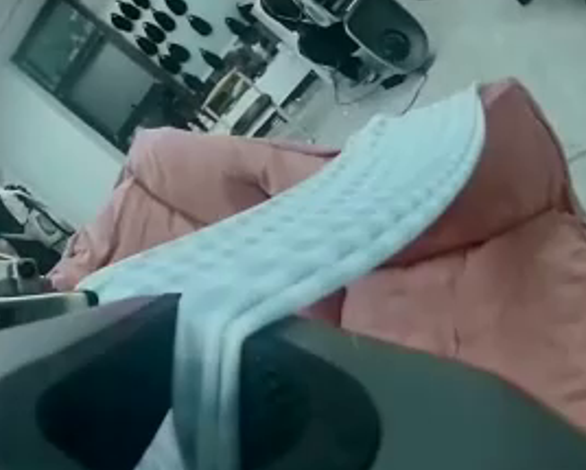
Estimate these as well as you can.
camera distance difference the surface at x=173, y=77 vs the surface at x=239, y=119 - 59 cm.
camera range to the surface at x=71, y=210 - 289 cm.
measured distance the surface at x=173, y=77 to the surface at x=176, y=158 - 260 cm.
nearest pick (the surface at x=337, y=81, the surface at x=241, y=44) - The surface at x=337, y=81.
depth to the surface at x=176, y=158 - 62 cm.
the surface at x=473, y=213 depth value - 42 cm.
